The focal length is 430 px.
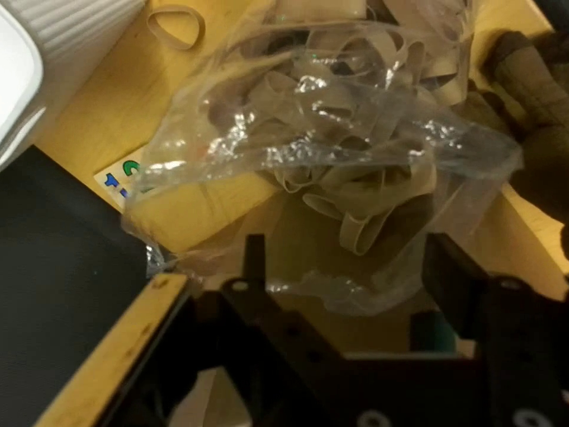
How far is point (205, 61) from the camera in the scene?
19.8 cm

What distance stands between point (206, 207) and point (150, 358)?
0.409 metres

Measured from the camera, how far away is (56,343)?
0.464m

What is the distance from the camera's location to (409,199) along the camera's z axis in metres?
0.251

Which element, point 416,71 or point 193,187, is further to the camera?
point 193,187

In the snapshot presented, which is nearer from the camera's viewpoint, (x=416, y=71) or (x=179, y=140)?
(x=179, y=140)

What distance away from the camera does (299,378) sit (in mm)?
79

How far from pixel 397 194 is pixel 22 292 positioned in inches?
16.58

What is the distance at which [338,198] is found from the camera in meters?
0.262

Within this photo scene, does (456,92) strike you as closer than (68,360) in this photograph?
Yes

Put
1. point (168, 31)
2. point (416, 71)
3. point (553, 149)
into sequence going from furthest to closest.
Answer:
1. point (168, 31)
2. point (553, 149)
3. point (416, 71)

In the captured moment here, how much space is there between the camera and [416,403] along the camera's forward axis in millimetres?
80

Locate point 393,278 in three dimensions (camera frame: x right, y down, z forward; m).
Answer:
(0.052, 0.031, 0.211)

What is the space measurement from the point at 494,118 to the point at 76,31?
29.1cm

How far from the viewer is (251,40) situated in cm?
21.7

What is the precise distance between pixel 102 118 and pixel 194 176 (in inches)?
13.44

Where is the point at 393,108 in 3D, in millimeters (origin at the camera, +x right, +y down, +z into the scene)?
(39, -38, 159)

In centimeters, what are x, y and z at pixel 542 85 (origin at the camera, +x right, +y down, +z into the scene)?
(17.3, -8.7, 29.8)

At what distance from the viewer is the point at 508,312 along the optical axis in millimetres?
101

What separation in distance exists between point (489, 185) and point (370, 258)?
10.3cm

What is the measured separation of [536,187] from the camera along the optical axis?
0.953 ft

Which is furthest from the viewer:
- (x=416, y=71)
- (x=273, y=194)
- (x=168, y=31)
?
(x=273, y=194)

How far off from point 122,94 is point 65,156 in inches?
4.96
